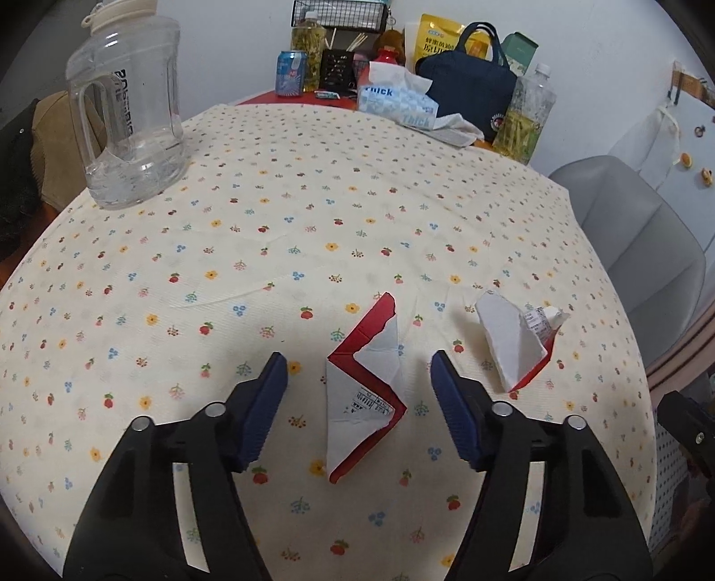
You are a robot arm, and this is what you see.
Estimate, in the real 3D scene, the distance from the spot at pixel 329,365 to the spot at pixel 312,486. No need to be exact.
Roughly 2 inches.

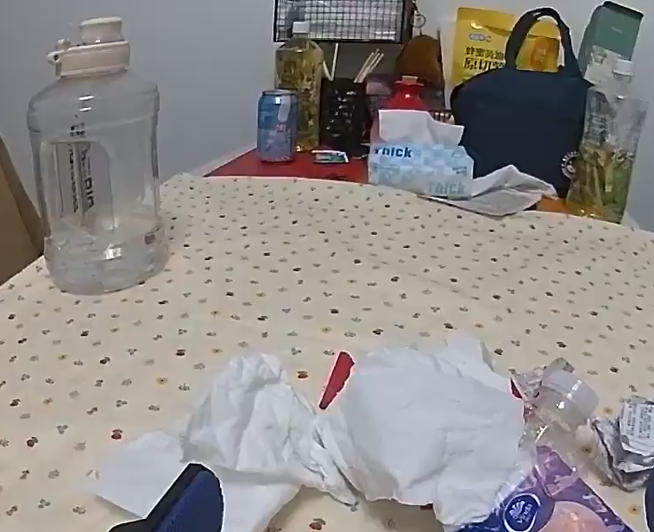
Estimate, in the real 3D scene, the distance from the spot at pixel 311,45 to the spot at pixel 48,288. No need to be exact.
Roughly 25 inches.

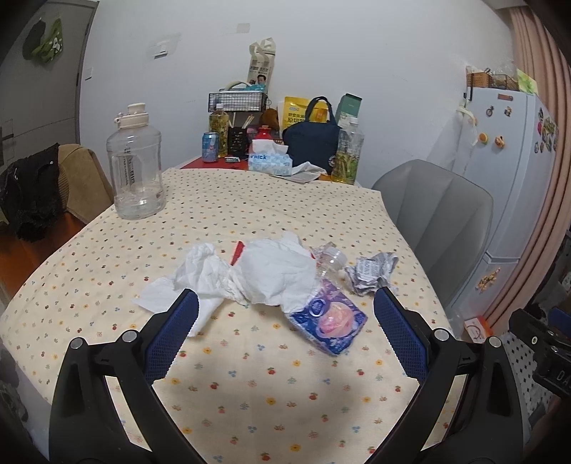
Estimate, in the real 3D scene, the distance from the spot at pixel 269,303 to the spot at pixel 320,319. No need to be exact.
Roughly 2 inches.

